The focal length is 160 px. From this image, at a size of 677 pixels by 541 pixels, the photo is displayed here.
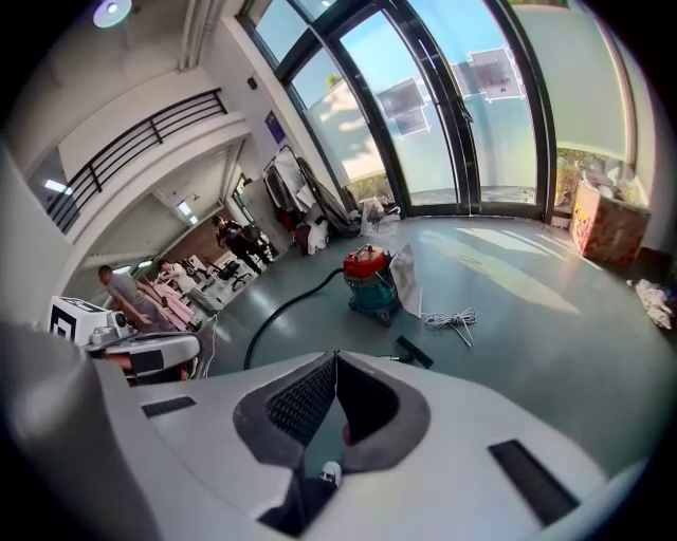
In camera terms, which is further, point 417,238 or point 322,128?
point 322,128

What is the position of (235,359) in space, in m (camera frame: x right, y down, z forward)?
(-0.987, 0.838, 1.272)

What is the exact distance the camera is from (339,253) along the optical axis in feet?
6.698

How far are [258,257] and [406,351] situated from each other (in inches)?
147.12

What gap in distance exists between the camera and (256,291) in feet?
7.396

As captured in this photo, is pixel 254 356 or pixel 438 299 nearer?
pixel 438 299

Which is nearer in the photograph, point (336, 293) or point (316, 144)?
point (336, 293)

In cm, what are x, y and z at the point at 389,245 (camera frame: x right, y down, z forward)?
(55.5, -29.0, 168.0)

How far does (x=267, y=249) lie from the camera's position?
3980 millimetres

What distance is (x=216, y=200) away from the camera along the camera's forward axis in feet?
16.667

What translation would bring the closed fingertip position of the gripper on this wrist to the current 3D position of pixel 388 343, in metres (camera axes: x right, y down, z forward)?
(0.302, 0.368, 0.770)

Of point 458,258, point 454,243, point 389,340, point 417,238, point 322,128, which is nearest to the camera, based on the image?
point 389,340

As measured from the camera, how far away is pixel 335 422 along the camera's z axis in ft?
2.069

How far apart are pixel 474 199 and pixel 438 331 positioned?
1478mm

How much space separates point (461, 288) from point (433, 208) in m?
1.228

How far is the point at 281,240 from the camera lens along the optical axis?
3324 mm

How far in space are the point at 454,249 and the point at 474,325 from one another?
0.744 meters

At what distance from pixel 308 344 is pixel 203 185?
16.275 feet

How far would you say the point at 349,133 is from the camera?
1.657 m

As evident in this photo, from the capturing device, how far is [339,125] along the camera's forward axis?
163.4 centimetres

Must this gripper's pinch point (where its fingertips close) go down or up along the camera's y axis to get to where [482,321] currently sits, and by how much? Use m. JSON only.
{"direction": "down", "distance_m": 0.222}

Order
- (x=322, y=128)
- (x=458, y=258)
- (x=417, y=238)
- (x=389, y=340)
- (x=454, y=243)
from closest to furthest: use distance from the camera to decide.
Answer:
(x=389, y=340)
(x=458, y=258)
(x=454, y=243)
(x=417, y=238)
(x=322, y=128)

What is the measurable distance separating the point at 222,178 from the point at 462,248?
585.0cm

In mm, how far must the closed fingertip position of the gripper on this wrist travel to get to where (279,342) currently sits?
1340

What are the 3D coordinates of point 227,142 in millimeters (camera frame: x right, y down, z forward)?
(-1947, -2301, 2023)

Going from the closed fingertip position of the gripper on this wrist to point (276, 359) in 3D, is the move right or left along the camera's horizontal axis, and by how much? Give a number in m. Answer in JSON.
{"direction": "left", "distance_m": 0.469}

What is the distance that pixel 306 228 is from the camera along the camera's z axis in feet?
7.741
